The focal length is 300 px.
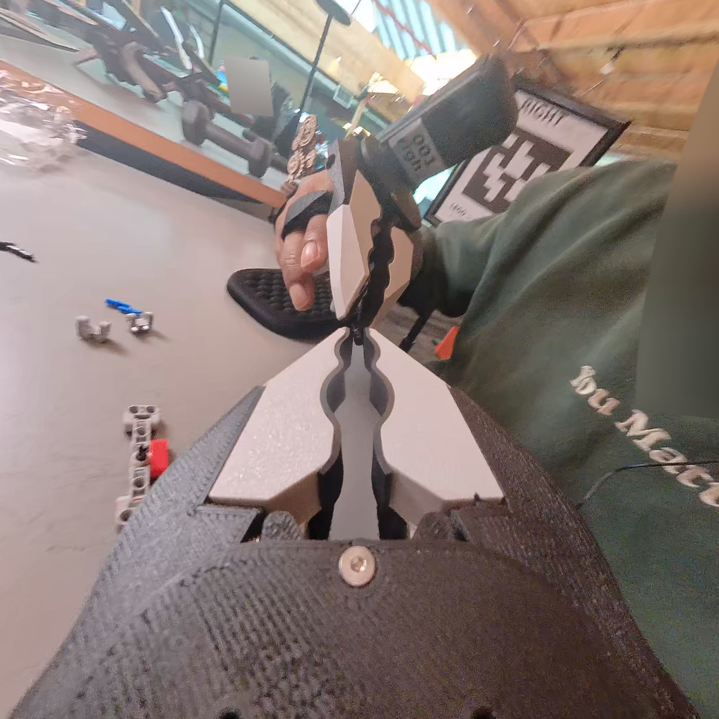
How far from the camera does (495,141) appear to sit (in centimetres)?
19.6

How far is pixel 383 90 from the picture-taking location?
15.546 feet

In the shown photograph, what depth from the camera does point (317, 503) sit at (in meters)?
0.071

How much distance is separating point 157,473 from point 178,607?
0.473ft

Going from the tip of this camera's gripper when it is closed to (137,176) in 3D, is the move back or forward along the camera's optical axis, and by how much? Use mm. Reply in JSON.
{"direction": "forward", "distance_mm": 336}

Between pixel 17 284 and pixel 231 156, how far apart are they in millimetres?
569

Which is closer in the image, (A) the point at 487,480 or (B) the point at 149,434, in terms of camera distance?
(A) the point at 487,480

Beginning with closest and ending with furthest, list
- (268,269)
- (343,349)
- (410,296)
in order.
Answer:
(343,349), (268,269), (410,296)

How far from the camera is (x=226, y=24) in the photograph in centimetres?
393.8

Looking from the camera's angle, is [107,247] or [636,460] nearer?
[636,460]

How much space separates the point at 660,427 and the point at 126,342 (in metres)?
0.357

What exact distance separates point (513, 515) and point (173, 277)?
361 millimetres

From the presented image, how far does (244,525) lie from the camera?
0.059 meters

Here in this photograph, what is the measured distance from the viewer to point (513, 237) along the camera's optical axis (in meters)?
0.310

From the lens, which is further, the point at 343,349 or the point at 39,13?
the point at 39,13

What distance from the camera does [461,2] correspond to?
12.436 ft

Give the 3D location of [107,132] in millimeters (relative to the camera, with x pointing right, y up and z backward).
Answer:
(-393, 355, -470)

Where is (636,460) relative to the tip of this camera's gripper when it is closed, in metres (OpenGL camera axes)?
(0.165, -0.075, -0.028)

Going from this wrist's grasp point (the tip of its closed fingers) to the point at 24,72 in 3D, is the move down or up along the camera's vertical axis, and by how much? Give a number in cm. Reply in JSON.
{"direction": "up", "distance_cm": 36.9}

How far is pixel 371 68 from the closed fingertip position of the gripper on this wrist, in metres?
6.243

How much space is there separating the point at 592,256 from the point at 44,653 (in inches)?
14.96

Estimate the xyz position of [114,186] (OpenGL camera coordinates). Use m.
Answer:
(-0.340, 0.240, -0.419)

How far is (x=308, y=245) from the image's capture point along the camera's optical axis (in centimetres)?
17.4

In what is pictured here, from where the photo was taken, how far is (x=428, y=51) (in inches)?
178.06

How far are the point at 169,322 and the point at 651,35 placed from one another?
15.932 ft

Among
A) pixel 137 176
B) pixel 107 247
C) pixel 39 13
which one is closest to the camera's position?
pixel 107 247

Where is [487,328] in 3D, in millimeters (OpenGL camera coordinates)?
(129, 31, -305)
